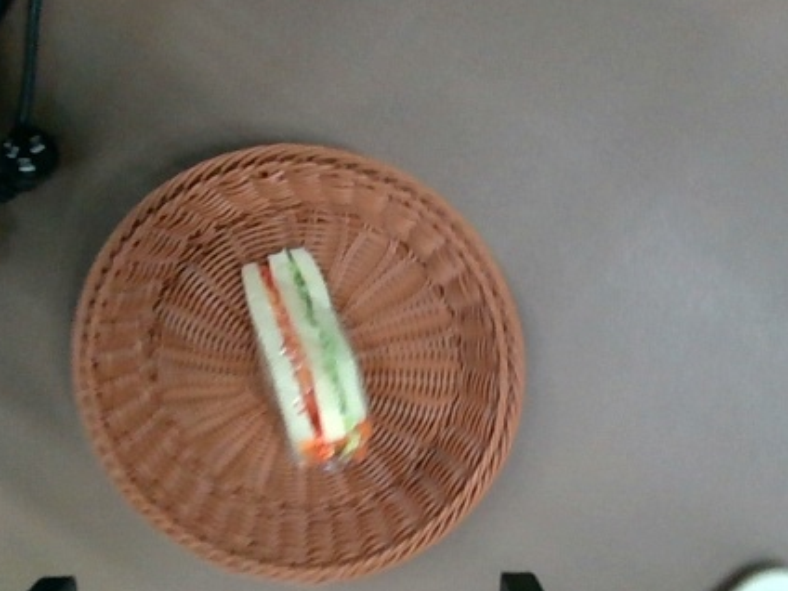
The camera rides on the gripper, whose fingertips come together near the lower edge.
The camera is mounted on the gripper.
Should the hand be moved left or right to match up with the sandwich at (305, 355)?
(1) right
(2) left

2

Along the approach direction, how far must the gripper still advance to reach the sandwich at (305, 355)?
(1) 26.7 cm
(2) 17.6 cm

1

